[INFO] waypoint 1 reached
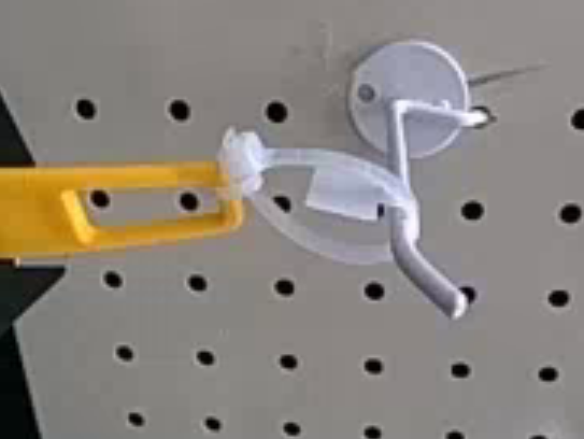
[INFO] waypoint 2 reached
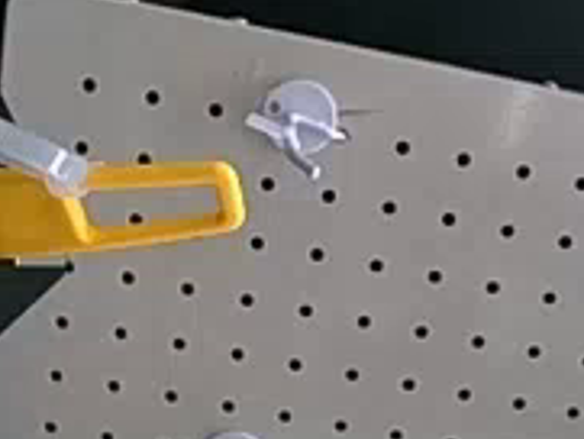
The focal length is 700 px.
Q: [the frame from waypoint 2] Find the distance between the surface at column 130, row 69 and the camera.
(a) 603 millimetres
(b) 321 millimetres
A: b
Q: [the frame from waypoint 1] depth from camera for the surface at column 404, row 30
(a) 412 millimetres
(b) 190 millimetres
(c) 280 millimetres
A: b
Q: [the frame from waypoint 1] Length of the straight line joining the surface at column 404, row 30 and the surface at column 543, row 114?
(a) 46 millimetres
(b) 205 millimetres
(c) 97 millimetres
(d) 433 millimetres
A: a
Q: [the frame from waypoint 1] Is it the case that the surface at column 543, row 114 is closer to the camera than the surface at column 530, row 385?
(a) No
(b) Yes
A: b
